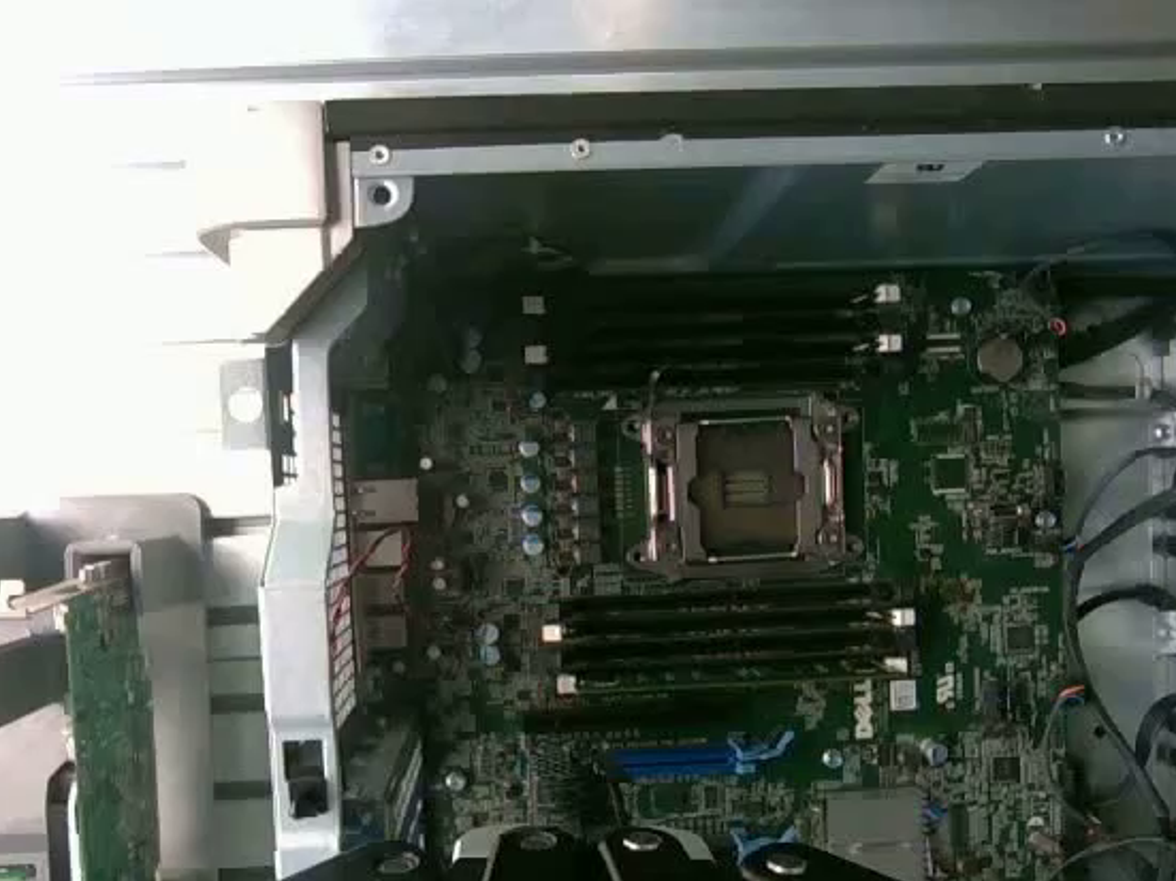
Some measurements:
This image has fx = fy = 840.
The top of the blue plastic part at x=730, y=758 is 26 mm above the table.
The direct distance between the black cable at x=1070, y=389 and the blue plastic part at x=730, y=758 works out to 228 mm.
